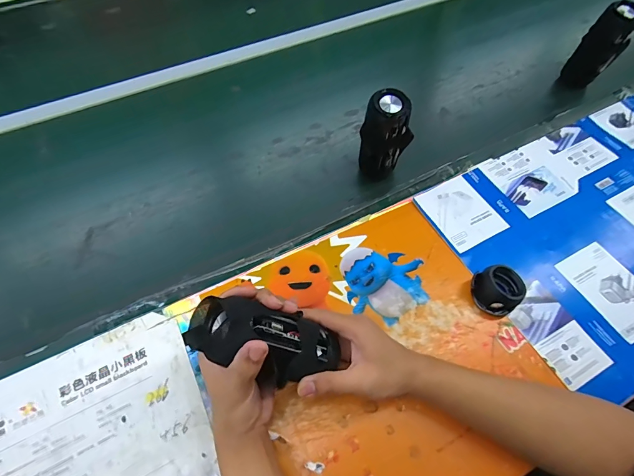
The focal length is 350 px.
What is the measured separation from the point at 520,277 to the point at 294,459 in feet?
1.264

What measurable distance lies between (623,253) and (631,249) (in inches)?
0.54

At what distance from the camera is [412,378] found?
0.376 metres

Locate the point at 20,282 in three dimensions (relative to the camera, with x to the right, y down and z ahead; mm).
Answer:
(-451, 67, 529)

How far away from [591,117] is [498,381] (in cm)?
60.2

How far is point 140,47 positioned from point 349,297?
119.6 cm

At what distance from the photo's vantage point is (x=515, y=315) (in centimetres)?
47.9

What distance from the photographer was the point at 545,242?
53.9cm

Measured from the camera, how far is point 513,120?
0.744 m

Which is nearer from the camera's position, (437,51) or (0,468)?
(0,468)

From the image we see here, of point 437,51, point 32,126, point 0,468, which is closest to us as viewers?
point 0,468

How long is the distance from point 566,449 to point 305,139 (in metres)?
0.591

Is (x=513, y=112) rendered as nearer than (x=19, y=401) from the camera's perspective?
No

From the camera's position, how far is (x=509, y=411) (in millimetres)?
365

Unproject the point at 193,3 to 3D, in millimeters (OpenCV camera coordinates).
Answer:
(-398, -757, 1123)

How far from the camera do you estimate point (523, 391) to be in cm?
37.2

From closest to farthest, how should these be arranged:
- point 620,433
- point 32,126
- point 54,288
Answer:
point 620,433 → point 54,288 → point 32,126

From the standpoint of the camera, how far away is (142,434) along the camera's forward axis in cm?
41.0

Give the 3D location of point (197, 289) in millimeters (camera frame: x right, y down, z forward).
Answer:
(-174, 75, 506)

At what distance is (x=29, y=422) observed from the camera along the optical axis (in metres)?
0.417

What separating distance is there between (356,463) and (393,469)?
4.1cm

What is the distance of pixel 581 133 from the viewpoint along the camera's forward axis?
0.661 m

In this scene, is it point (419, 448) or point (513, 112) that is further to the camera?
point (513, 112)
